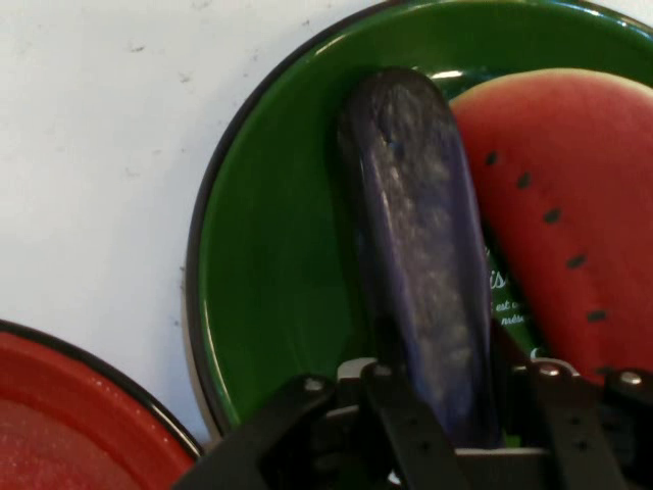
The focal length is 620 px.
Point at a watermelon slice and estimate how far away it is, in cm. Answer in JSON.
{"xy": [571, 214], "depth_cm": 21.4}
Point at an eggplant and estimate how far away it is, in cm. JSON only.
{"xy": [418, 256], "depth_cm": 18.0}
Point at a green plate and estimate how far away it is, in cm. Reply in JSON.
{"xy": [270, 277], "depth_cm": 23.2}
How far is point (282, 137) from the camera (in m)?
0.236
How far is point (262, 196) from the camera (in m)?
0.234
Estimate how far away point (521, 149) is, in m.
0.219
